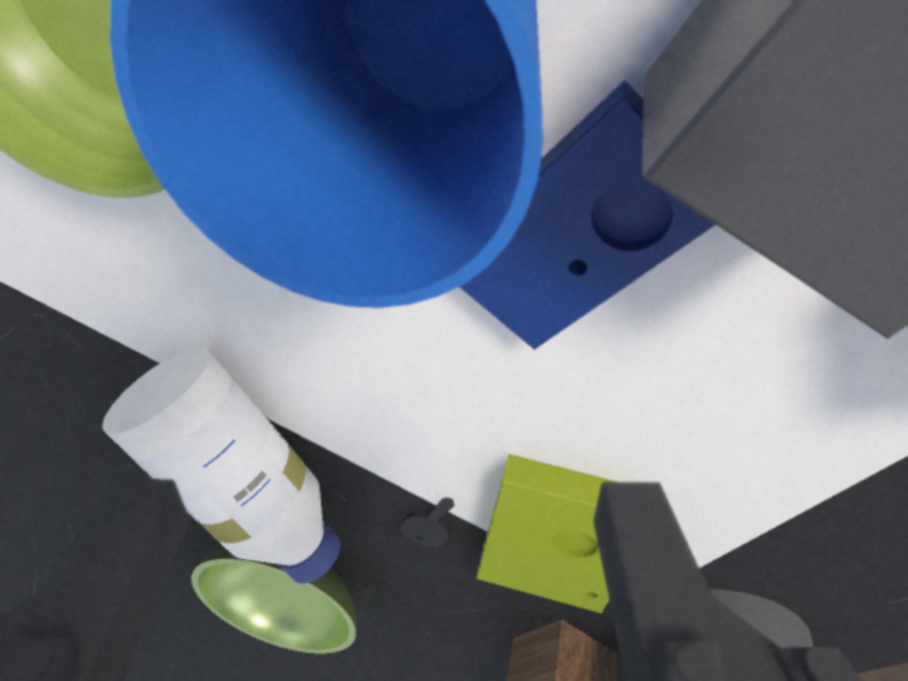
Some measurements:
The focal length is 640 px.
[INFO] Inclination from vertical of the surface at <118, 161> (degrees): 21
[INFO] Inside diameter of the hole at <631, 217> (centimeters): 2.3
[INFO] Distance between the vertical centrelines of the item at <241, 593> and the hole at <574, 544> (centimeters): 18.8
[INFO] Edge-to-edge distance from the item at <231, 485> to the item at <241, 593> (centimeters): 0.5
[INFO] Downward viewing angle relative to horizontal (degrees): 48
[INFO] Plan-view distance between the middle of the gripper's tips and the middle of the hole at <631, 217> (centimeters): 3.7
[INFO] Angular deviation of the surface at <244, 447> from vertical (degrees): 13
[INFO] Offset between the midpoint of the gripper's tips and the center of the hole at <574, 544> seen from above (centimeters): 17.4
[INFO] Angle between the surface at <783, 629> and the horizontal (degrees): 90
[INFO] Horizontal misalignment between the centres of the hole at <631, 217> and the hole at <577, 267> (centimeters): 2.3
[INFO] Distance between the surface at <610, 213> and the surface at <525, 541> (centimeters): 16.8
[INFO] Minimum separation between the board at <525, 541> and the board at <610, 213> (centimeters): 7.4
